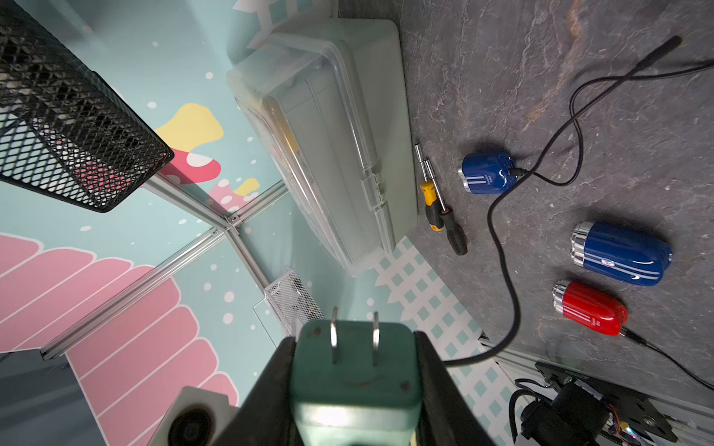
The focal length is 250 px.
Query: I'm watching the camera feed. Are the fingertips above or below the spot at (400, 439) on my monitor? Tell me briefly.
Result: In the shot, the fingertips are above the spot at (400, 439).
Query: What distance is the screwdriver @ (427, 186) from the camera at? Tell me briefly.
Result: 469 millimetres, roughly.
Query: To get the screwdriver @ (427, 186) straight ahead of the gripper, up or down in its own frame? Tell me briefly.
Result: Shift down.
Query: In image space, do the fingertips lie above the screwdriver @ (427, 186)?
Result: No.
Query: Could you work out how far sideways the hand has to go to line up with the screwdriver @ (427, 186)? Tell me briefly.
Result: About 140 millimetres to the right, I think.
